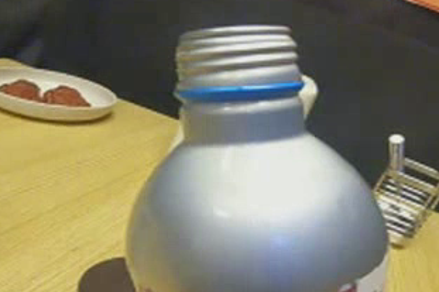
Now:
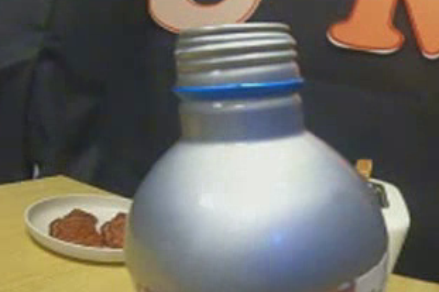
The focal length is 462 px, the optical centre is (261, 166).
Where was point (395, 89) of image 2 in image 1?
[327, 5]
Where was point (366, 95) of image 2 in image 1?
[299, 6]
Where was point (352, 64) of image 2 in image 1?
out of view
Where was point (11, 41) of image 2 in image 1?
out of view
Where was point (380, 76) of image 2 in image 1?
out of view
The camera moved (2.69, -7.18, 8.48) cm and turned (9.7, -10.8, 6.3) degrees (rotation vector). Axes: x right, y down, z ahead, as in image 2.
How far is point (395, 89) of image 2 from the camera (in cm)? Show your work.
Match in image 1: (327, 5)
Lens distortion: too large to triangulate
Depth ~ 68.8 cm
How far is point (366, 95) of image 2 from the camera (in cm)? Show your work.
Match in image 1: (299, 6)
Lens distortion: too large to triangulate
Depth ~ 71.0 cm
